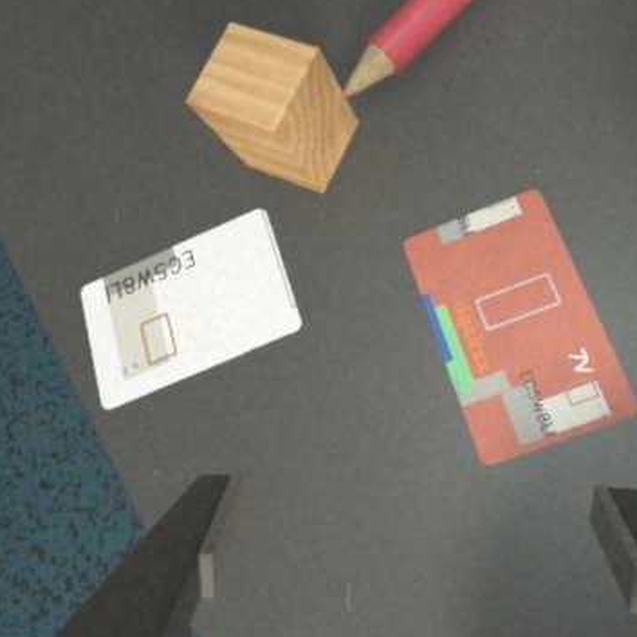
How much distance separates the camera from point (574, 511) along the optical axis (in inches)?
8.02

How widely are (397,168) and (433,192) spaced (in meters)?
0.018

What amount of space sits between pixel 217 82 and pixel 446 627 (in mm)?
193

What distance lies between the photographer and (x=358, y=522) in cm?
22.6

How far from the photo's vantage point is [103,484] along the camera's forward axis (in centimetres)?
125.9

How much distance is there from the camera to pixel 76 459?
4.229 ft

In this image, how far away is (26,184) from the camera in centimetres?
30.7

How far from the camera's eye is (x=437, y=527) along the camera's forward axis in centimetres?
21.7

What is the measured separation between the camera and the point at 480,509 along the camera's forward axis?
0.700ft

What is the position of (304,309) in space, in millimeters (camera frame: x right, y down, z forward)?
(-5, -4, 249)

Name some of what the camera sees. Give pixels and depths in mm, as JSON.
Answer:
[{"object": "card", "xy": [516, 329], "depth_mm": 220}, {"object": "block", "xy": [275, 105], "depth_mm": 210}]

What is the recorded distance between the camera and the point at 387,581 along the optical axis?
0.218m

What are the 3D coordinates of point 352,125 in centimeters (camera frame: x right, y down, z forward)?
(1.4, -7.7, 25.4)
